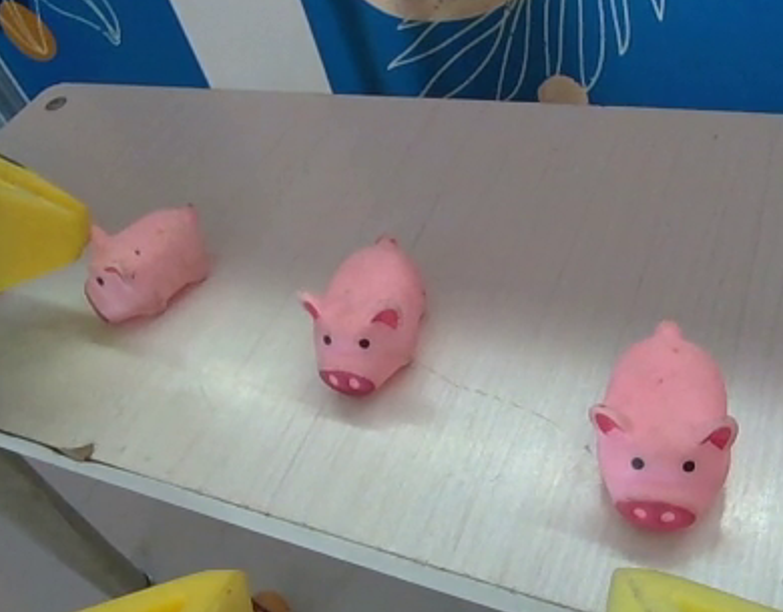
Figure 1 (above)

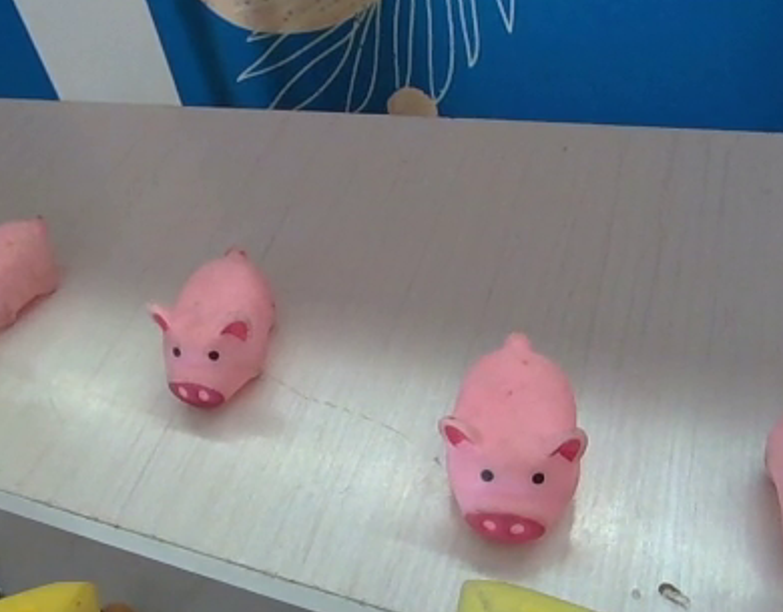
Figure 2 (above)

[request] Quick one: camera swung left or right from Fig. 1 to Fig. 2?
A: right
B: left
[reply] A
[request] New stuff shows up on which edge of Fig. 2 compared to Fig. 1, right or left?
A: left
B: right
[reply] B
